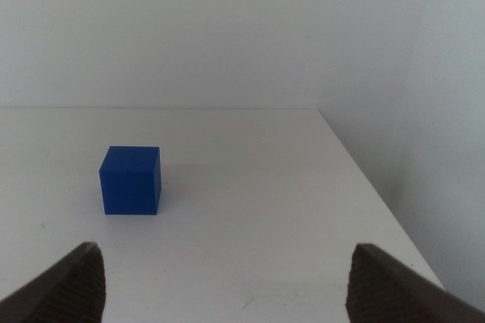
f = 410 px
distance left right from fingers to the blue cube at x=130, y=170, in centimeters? Left by 8.0 centimeters
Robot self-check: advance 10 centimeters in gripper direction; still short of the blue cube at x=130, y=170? Yes
